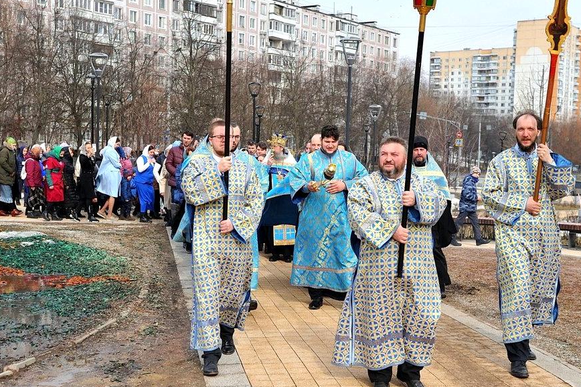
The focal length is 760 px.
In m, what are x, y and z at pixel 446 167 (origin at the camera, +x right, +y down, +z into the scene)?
(6.92, -1.15, 33.98)

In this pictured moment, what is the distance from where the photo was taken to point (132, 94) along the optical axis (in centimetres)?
4435

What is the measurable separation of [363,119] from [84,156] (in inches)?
1515

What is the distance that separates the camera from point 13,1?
148ft

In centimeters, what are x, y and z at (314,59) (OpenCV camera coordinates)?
(248, -1361, 7737)

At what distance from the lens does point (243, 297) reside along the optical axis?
20.9 feet

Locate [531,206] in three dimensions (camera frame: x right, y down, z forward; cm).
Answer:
(200, 11, 634)

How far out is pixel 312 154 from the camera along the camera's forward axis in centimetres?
879

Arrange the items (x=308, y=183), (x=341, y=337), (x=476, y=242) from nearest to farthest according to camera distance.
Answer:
(x=341, y=337)
(x=308, y=183)
(x=476, y=242)

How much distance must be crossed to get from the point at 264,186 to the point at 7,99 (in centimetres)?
3570

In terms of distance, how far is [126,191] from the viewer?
18.2 m

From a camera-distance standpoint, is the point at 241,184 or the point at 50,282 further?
the point at 50,282

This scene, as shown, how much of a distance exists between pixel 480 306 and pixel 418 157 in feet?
8.62

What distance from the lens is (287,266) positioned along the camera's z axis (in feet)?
38.4

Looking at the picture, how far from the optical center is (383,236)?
5546 mm

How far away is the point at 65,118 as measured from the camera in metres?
44.3

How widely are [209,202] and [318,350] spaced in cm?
171

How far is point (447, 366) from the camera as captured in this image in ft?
21.1

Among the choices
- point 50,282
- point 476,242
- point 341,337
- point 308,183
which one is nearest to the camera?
point 341,337

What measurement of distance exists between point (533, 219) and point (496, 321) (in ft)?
8.34

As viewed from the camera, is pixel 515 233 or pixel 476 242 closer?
pixel 515 233

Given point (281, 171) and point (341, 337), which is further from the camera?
point (281, 171)

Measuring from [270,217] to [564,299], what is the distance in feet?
13.3
